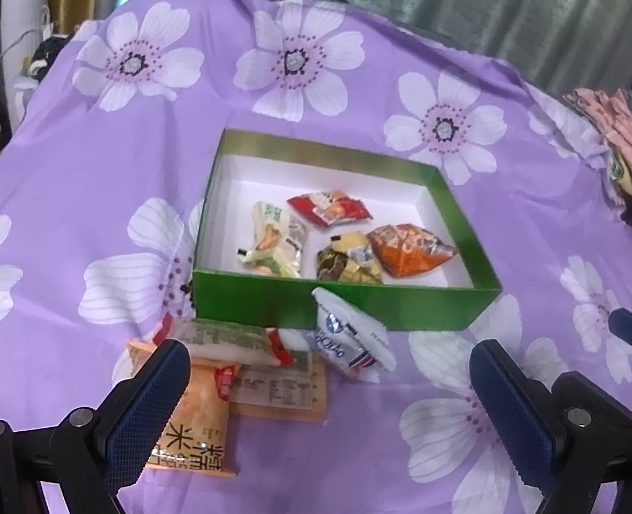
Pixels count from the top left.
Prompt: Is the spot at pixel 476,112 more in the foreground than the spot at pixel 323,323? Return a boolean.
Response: false

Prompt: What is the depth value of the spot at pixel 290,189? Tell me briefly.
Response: Roughly 16.9 inches.

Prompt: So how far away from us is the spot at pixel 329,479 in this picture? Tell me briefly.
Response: 8.6 inches, roughly.

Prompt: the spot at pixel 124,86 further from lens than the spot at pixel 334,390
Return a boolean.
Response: true

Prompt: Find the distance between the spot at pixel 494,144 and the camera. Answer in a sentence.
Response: The camera is 23.5 inches from the spot at pixel 494,144.

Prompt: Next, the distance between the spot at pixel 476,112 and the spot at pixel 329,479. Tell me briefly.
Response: Roughly 25.3 inches.

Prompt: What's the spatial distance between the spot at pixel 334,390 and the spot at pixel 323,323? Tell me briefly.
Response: About 2.7 inches.

